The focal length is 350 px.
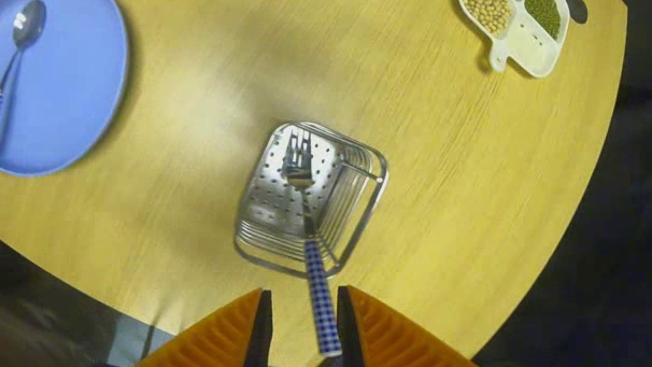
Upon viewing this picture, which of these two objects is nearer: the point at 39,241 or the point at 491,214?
the point at 39,241

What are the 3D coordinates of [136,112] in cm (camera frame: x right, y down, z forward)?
(-16.3, -6.8, 26.7)

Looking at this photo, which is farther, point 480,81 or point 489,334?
point 489,334

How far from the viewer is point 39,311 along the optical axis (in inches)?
12.15

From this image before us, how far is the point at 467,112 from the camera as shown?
329 millimetres

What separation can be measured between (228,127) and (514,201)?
1.035 feet

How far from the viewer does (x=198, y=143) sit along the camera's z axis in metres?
0.283

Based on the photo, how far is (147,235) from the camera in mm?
287

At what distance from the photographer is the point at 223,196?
296 millimetres

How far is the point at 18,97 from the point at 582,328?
882 millimetres

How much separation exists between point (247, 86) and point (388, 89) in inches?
5.02

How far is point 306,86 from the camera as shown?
0.294 m

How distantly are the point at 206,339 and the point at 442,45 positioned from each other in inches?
13.43

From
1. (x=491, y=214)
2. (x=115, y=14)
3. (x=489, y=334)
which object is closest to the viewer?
(x=115, y=14)

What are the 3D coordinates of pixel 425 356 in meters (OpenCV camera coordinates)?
(0.031, 0.061, 0.093)

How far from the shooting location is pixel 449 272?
0.362m

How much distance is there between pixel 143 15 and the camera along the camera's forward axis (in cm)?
25.1

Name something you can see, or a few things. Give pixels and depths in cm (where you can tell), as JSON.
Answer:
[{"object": "spoon", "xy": [5, 79]}, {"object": "blue plate", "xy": [74, 68], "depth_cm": 24.1}, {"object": "wire cutlery holder", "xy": [369, 179]}, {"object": "fork", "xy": [317, 282], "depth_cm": 21.0}]
